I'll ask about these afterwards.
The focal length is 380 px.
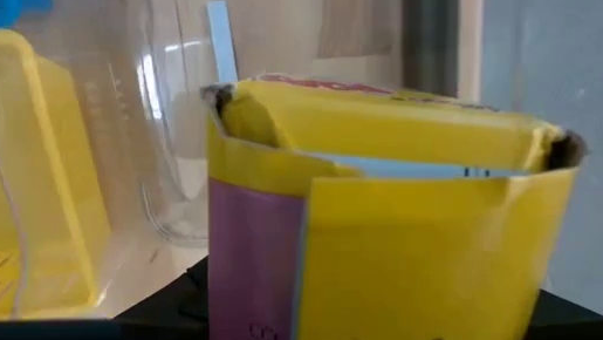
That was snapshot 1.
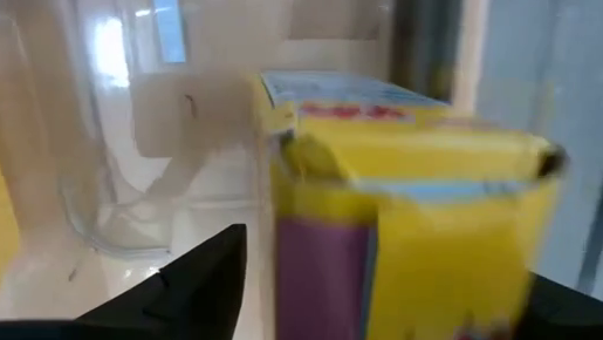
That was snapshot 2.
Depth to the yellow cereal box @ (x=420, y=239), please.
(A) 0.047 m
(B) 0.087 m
(A)

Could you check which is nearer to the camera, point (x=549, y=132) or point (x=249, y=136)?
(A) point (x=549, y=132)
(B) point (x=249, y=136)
(B)

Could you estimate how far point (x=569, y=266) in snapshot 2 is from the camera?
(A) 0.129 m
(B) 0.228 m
(B)

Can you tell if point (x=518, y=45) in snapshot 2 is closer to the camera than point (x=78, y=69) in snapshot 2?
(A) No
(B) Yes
(A)

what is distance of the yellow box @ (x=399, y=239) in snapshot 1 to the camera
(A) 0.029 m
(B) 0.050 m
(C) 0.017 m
(B)

